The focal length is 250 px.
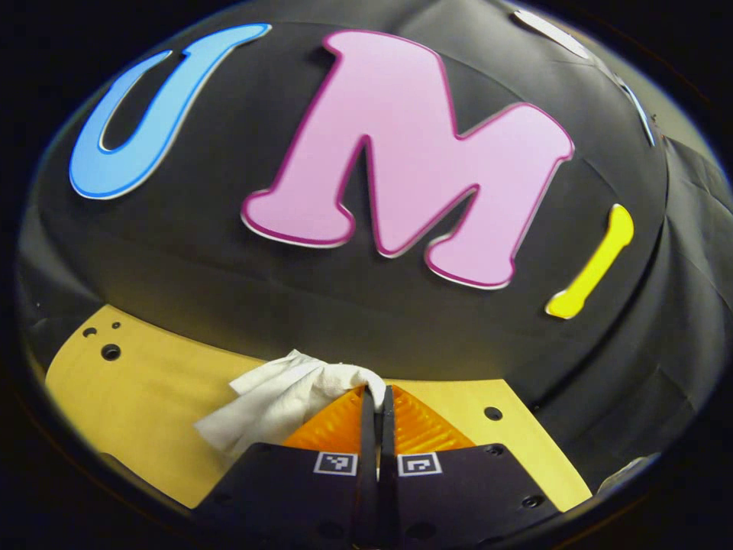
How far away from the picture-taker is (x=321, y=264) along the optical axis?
0.274 m

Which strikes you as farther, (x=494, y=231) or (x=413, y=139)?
(x=494, y=231)

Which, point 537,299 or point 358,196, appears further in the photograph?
point 537,299

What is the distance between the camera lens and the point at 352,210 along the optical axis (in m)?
0.240

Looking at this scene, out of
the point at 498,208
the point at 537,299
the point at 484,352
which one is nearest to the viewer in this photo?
the point at 498,208

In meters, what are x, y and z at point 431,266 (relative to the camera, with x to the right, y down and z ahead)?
(0.077, -0.011, 0.285)

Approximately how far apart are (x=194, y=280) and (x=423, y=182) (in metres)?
0.316

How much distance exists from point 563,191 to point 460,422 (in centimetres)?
51.5

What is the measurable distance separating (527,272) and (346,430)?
1.116 feet

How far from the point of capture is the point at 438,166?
0.709 ft

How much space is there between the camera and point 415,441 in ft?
0.240

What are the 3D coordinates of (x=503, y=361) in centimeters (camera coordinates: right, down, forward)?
(30.7, 22.2, 45.6)

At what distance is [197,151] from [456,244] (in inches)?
12.49

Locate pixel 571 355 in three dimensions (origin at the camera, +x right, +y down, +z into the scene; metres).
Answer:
(0.600, 0.267, 0.492)

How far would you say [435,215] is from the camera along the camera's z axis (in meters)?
0.248

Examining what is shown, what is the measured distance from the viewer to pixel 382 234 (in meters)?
0.257

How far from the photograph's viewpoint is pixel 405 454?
6.4 cm

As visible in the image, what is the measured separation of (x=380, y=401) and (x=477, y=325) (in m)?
0.306

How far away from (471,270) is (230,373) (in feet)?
1.518

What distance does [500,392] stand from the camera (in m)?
0.507

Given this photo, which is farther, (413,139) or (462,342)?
(462,342)

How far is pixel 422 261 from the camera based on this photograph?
0.283 metres

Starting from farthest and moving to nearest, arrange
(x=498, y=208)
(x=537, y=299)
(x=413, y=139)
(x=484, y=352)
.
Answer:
1. (x=484, y=352)
2. (x=537, y=299)
3. (x=498, y=208)
4. (x=413, y=139)
